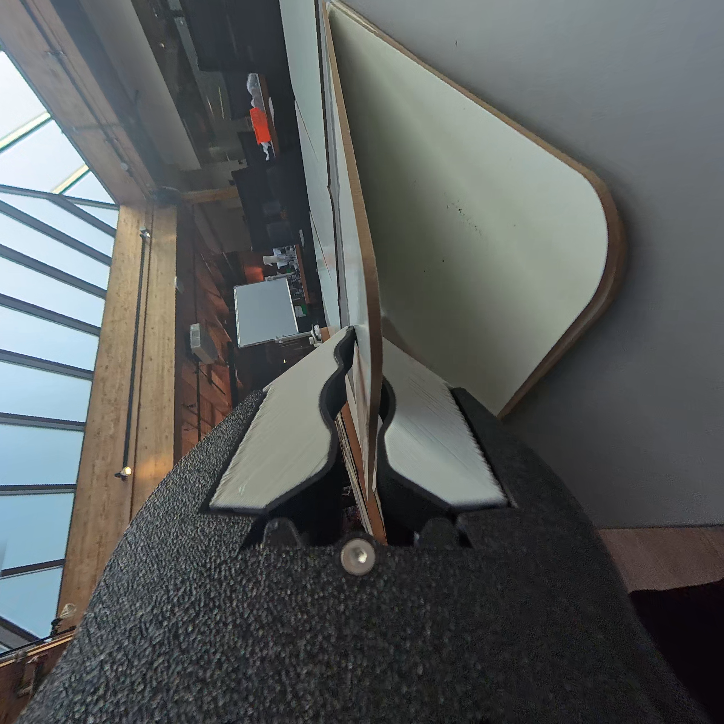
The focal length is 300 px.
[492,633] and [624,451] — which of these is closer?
[492,633]

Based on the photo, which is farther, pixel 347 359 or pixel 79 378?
pixel 79 378

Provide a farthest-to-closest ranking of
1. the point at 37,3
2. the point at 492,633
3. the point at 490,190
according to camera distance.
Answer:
the point at 37,3
the point at 490,190
the point at 492,633

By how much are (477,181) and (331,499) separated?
112 millimetres

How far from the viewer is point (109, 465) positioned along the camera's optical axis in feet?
12.969

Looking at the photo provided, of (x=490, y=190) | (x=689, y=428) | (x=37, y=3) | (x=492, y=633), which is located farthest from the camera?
(x=37, y=3)

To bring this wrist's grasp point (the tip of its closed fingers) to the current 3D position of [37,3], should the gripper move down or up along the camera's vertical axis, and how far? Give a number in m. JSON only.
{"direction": "up", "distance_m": 4.872}

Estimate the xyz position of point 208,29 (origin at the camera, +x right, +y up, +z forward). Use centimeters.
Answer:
(-61.5, 133.3, 121.8)

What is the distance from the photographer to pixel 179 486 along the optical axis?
67 mm

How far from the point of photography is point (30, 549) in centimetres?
336.9

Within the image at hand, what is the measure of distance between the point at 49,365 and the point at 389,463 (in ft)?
20.056

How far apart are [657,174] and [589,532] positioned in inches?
2.86

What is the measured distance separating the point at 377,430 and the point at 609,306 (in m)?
0.076

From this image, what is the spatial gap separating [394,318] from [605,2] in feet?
0.602

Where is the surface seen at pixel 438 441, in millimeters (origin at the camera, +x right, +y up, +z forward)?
(20, -21, 79)

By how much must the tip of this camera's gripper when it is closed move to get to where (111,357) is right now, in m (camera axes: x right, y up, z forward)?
(-3.905, 0.053, 4.581)

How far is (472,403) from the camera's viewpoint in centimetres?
9.1

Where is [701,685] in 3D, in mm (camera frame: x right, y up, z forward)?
(381, -363, 341)

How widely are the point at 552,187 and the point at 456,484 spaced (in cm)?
7.9

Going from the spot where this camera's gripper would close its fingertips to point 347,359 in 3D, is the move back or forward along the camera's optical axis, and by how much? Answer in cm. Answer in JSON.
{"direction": "back", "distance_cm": 3.4}

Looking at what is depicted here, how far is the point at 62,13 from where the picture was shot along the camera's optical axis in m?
4.371

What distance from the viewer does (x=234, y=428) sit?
3.22 inches

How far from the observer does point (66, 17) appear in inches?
175.25

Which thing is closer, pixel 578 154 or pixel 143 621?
pixel 143 621

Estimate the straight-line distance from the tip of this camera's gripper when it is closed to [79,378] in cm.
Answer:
616.9

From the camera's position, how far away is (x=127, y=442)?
13.437 feet

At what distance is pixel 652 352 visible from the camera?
0.070 m
